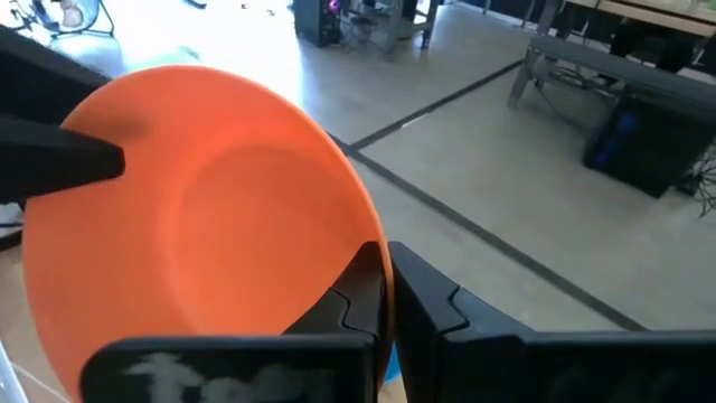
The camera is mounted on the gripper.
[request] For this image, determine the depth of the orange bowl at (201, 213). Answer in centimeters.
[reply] 14.8
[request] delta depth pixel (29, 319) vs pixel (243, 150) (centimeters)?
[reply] 28.1
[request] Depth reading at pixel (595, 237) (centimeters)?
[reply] 183.1
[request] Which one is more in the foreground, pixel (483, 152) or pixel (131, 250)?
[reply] pixel (131, 250)
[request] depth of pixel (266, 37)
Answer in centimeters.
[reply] 362.9
